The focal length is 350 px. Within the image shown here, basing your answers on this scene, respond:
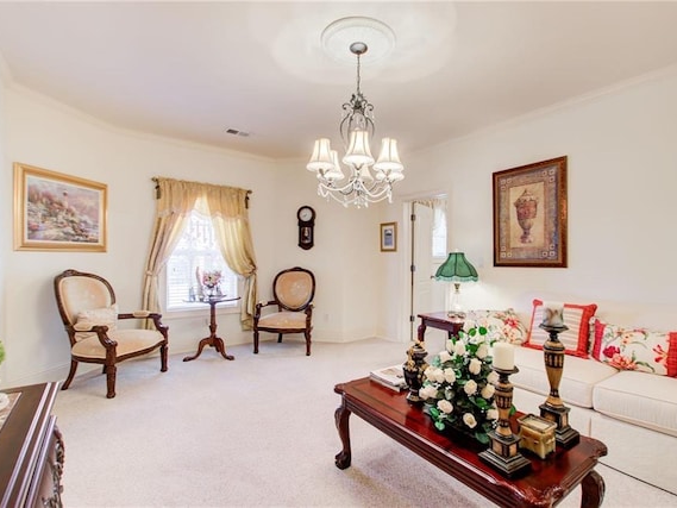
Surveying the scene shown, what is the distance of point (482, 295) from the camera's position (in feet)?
12.8

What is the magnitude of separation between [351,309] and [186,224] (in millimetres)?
2506

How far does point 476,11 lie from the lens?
2019 millimetres

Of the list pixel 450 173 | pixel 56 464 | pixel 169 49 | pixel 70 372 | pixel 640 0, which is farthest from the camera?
pixel 450 173

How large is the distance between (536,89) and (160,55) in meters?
2.99

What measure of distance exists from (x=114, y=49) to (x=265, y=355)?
336 cm

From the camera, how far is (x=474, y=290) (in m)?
3.99

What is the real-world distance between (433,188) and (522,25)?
2.38 m

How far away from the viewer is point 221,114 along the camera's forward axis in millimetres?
3622

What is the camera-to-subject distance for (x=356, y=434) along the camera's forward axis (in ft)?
8.07

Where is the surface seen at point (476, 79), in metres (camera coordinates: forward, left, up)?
(2.79, -1.12, 1.41)

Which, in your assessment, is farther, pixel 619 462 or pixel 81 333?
pixel 81 333

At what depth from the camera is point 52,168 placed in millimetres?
3522

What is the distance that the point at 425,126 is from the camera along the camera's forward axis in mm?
3817

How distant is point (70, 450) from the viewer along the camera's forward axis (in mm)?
2295

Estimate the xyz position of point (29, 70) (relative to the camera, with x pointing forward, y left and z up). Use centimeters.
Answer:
(288, 243, 144)

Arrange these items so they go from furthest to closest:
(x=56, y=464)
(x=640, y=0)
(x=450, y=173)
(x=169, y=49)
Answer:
(x=450, y=173) > (x=169, y=49) > (x=640, y=0) > (x=56, y=464)

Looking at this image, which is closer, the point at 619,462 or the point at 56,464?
the point at 56,464

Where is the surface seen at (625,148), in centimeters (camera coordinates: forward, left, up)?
(281, -238, 88)

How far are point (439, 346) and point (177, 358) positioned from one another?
3257 millimetres

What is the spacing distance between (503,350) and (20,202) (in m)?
4.06

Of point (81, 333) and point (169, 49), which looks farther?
point (81, 333)

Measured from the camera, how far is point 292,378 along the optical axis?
3.56 metres
